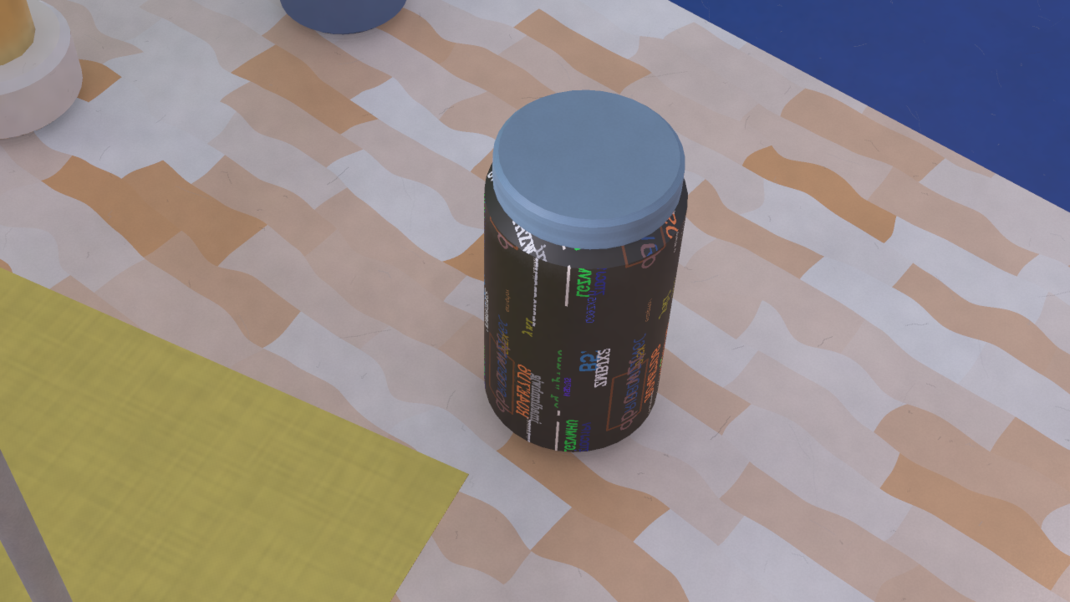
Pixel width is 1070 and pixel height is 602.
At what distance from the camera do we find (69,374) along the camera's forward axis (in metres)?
0.61

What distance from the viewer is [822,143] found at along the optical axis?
710 mm

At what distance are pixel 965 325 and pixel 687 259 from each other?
0.13 m

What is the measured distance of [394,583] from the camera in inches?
21.69

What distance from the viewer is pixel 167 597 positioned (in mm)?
545

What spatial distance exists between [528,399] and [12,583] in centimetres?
20.9

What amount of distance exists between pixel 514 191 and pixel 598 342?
0.07 meters

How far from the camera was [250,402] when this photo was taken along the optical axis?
60.2 centimetres

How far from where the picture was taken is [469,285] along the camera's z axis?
64.6 centimetres

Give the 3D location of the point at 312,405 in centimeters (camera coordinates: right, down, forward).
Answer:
(-9.3, 4.4, 60.2)

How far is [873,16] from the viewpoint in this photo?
6.105ft

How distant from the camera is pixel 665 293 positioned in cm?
53.3

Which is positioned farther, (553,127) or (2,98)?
(2,98)

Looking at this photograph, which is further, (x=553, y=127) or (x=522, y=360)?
(x=522, y=360)

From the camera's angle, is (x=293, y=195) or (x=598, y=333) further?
(x=293, y=195)

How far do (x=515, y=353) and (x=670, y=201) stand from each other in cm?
9.4

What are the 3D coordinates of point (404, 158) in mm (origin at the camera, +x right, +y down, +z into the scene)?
(-63, -69, 695)

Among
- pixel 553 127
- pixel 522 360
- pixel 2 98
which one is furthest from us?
pixel 2 98

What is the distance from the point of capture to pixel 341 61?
73.8cm

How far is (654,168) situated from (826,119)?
0.25 m

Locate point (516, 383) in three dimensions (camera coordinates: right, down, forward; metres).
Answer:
(-0.007, 0.032, 0.562)

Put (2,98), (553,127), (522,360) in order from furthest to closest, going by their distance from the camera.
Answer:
(2,98) → (522,360) → (553,127)

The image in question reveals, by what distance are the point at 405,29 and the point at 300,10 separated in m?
0.06
